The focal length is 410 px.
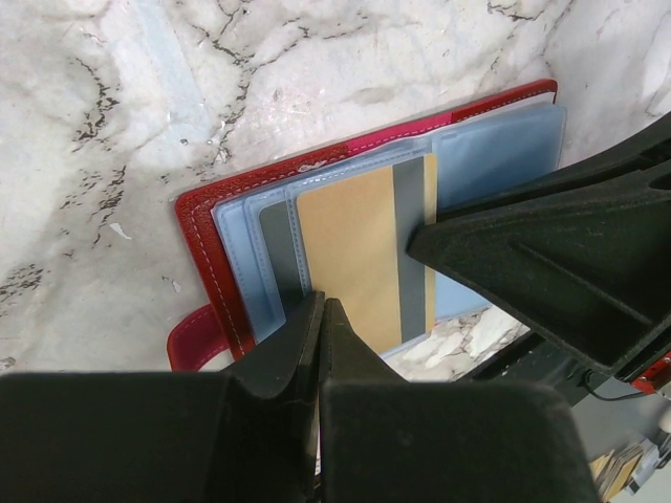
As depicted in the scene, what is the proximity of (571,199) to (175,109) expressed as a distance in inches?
4.79

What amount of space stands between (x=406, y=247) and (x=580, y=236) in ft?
0.194

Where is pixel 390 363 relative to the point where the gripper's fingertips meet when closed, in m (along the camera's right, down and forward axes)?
(0.033, 0.035, 0.060)

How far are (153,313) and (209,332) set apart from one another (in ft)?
0.062

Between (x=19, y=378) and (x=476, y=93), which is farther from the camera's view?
(x=476, y=93)

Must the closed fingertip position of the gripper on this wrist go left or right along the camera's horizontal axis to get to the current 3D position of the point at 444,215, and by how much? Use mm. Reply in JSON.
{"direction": "right", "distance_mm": 48}

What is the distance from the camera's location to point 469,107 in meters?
0.155

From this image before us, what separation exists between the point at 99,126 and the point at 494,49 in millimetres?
135

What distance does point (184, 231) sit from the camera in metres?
0.122

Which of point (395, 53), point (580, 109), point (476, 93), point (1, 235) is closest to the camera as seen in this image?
point (1, 235)

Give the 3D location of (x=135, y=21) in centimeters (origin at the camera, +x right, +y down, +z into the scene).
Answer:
(-4.8, -5.6, 9.6)

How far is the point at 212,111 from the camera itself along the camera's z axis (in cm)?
11.3

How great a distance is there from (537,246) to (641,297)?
35 mm

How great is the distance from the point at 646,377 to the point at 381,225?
0.329ft

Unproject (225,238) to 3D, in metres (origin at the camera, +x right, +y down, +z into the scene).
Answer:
(-0.034, -0.006, 0.126)

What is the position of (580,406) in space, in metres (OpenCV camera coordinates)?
(0.232, 0.143, 0.389)

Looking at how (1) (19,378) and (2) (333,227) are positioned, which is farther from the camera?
(2) (333,227)

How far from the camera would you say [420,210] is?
0.505 ft

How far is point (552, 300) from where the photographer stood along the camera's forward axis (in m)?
0.146

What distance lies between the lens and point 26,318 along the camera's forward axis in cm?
11.4

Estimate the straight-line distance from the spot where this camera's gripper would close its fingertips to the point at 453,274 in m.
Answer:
0.052

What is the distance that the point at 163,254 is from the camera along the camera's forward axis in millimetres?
125

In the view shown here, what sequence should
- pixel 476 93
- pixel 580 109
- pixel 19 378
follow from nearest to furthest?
pixel 19 378 < pixel 476 93 < pixel 580 109

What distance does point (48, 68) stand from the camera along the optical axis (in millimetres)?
92

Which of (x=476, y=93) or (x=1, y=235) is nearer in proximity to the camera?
(x=1, y=235)

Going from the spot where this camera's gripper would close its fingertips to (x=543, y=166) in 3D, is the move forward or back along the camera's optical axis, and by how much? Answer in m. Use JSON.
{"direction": "forward", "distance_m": 0.027}

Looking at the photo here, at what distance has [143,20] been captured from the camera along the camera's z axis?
3.80 inches
